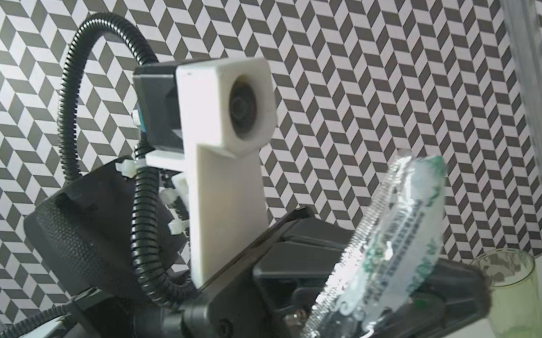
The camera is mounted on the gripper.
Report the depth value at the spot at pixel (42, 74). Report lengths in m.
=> 0.505 meters, roughly.
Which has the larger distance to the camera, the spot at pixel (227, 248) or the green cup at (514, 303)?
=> Looks like the green cup at (514, 303).
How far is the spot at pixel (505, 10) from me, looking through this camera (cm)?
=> Maybe 56.5 centimeters.
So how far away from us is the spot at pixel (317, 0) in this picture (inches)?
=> I'd say 21.0 inches.
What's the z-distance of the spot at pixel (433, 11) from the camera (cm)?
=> I'd estimate 55.4 centimeters.
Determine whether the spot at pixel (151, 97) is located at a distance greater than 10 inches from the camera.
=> No
